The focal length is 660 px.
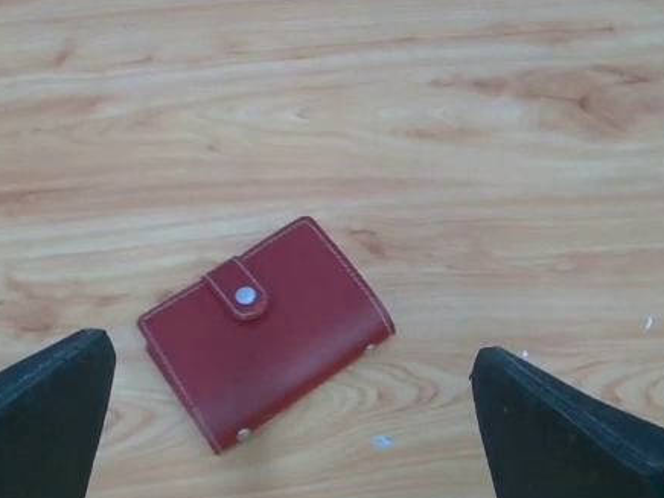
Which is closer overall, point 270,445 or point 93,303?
point 270,445

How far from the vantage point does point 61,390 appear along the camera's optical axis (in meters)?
0.125

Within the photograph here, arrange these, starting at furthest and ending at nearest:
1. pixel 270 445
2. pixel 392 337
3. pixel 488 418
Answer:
pixel 392 337 → pixel 270 445 → pixel 488 418

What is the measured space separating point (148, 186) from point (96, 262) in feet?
0.180

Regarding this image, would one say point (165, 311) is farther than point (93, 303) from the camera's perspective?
No

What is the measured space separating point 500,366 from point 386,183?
0.251m

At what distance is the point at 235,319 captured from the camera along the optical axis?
313 mm

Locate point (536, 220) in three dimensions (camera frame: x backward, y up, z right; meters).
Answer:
(-0.363, 0.015, 0.109)

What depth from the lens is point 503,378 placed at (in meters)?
0.131

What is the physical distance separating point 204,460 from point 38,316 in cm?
12.2

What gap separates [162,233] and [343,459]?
15.8 centimetres

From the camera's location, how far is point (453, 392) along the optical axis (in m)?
0.318

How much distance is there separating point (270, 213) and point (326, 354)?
9.6cm

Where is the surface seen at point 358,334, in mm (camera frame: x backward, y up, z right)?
(-313, -41, 12)

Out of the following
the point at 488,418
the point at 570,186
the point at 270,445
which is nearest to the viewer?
the point at 488,418

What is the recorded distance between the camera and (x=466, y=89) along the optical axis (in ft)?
1.341

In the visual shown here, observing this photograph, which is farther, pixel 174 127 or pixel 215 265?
pixel 174 127

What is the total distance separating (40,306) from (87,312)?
27mm

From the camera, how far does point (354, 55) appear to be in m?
0.424

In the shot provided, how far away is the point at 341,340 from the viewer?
0.311 meters

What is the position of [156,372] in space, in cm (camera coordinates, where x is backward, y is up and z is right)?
(-32.4, -6.2, -8.9)

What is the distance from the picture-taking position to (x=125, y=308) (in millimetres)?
341

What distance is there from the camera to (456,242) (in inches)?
14.07
